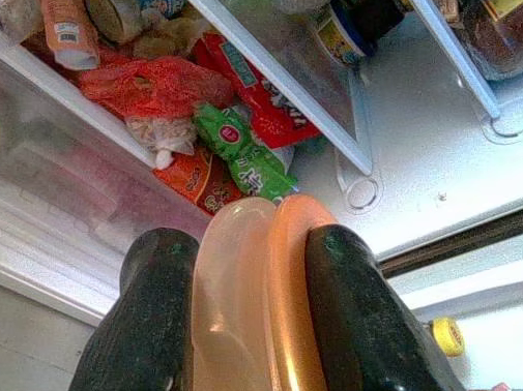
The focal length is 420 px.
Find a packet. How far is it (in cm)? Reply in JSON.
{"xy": [280, 124], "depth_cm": 52.3}
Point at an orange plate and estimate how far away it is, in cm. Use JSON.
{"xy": [300, 213], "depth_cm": 10.3}
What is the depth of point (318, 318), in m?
0.075
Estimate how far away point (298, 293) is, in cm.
8.0
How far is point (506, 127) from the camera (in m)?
0.416
